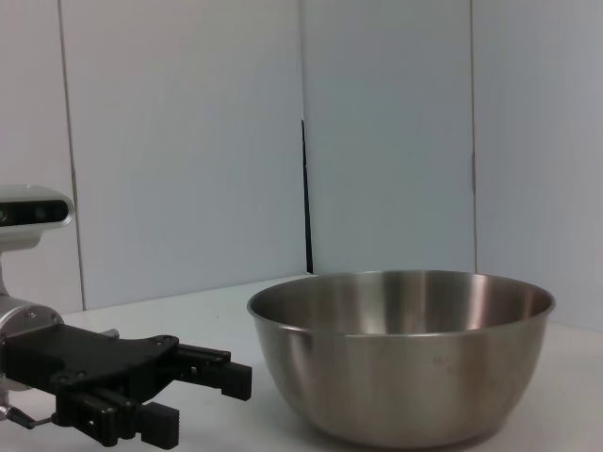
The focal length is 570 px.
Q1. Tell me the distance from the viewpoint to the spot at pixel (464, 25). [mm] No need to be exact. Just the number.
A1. 714

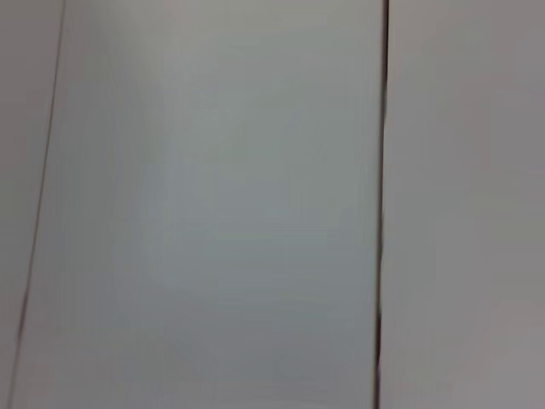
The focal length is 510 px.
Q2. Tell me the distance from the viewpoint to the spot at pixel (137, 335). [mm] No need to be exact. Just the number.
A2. 529

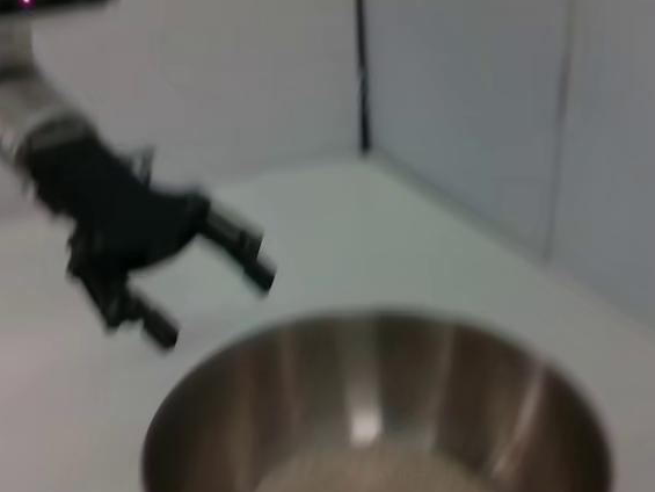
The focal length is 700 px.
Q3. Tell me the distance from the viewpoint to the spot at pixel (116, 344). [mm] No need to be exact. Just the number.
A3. 555

